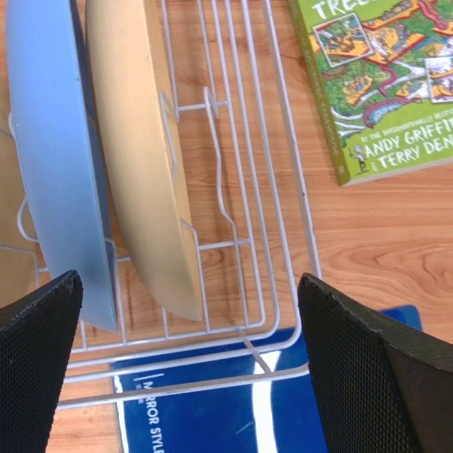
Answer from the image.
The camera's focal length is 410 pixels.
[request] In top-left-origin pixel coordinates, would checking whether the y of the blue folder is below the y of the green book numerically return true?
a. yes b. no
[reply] b
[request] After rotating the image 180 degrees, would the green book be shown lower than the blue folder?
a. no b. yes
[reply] b
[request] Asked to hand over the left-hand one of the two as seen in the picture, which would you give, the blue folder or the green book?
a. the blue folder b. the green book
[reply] a
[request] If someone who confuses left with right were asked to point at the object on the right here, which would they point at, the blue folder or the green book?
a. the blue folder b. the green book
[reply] a
